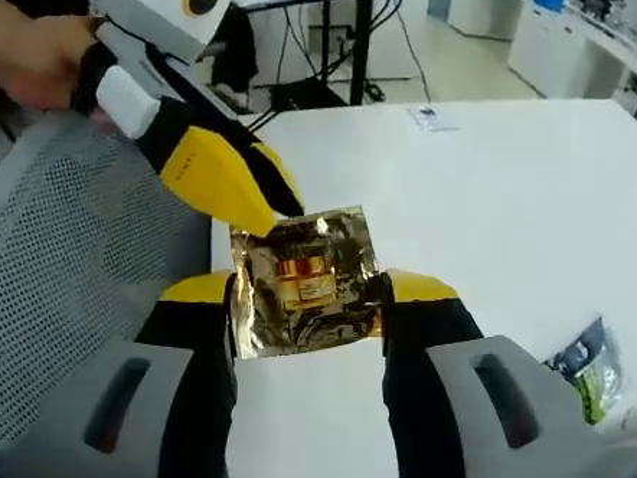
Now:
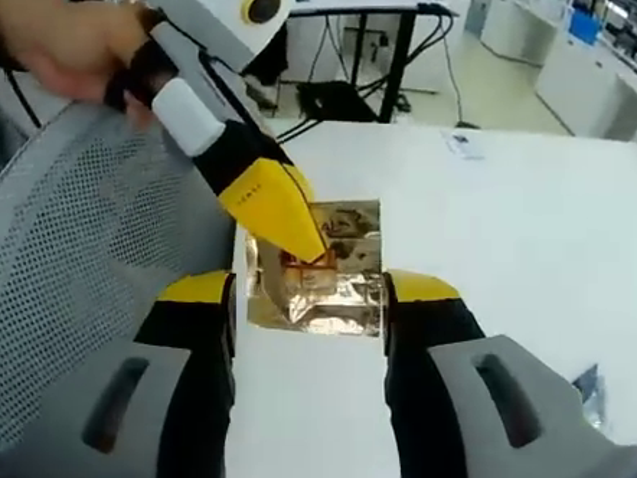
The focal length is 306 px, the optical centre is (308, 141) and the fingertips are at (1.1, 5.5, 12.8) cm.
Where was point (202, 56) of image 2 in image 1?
[152, 53]
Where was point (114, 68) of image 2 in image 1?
[73, 73]
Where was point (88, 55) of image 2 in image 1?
[46, 61]
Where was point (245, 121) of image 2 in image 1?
[188, 101]
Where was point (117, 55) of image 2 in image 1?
[68, 56]
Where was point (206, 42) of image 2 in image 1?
[153, 39]
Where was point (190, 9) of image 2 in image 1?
[133, 9]
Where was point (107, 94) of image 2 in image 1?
[72, 99]
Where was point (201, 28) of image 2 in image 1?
[146, 26]
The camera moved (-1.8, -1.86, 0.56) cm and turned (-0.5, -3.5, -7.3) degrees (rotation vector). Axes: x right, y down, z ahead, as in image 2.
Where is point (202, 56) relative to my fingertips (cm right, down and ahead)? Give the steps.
Match in image 1: (152, 53)
Lens distortion: too large to triangulate
Depth by eye ≈ 15.6 cm
Right of the camera ≈ -5.8 cm
Down from the camera ≈ -4.6 cm
Offset = (right, down, depth) - fingertips = (-5.8, -4.6, 15.6) - (1.1, 5.5, 12.8) = (-6.9, -10.1, 2.8) cm
Would the fingertips close on that exact spot? no
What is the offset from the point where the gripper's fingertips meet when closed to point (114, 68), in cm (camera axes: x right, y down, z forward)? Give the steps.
Match in image 1: (73, 73)
Lens distortion: too large to triangulate
Depth by eye ≈ 14.8 cm
Right of the camera ≈ -11.2 cm
Down from the camera ≈ -4.3 cm
Offset = (right, down, depth) - fingertips = (-11.2, -4.3, 14.8) - (1.1, 5.5, 12.8) = (-12.3, -9.8, 2.0) cm
Would the fingertips close on that exact spot? no
